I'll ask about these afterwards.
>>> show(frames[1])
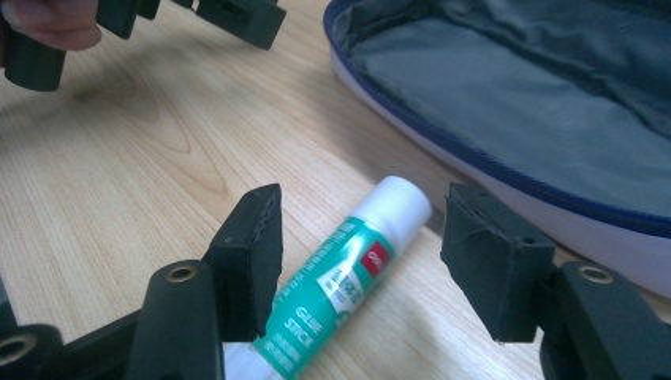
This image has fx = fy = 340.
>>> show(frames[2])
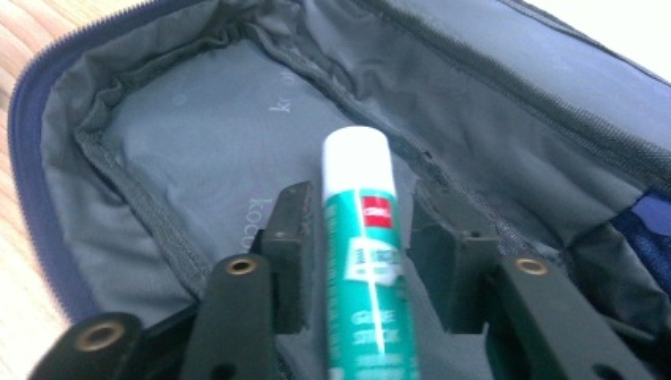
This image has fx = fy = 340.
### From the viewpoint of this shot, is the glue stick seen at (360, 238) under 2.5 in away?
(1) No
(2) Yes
1

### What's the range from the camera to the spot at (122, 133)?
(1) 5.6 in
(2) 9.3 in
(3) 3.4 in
1

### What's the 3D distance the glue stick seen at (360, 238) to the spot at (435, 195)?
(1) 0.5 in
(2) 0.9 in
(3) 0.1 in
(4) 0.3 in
2

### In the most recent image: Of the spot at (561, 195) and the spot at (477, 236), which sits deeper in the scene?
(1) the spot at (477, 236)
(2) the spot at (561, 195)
2

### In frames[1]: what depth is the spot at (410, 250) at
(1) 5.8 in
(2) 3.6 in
1

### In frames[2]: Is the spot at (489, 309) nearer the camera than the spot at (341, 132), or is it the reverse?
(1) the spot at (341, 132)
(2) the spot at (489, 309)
2

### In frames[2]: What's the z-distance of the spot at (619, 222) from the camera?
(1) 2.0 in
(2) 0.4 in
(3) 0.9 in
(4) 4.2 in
4

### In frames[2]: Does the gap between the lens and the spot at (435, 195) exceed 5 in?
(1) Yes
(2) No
2

